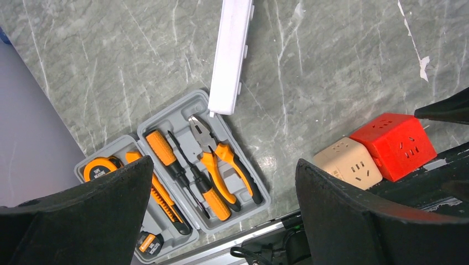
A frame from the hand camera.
Operator: If the picture were mirrored horizontally, on which side of the beige cube socket at (344, 159) would the white power strip at (233, 37) show up, left or right?
Robot: right
Operator: If a line-scan sensor read this frame column by column starting from the right edge, which would it capture first, the white power strip at (233, 37) or the beige cube socket at (344, 159)?
Robot: the beige cube socket
